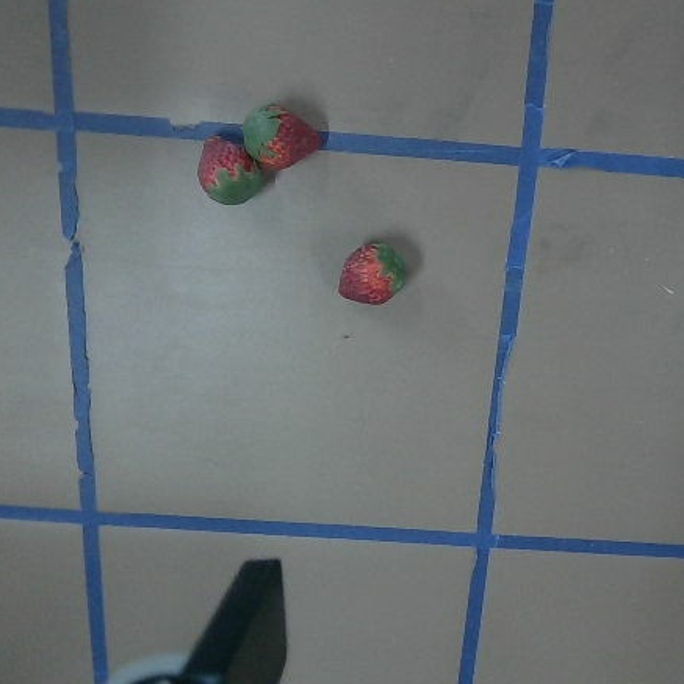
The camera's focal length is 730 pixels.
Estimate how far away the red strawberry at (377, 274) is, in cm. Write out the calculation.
True size ≈ 3.2 cm
Opposite edges: (344, 266), (404, 281)
Size in the image = √((404 - 344)² + (281 - 266)²) = 62 px
Depth = focal length · true size / size in the image = 730 · 3.2 / 62 = 37.7 cm
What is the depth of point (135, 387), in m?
0.419
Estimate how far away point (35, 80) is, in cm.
36.8
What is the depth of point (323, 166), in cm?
38.6
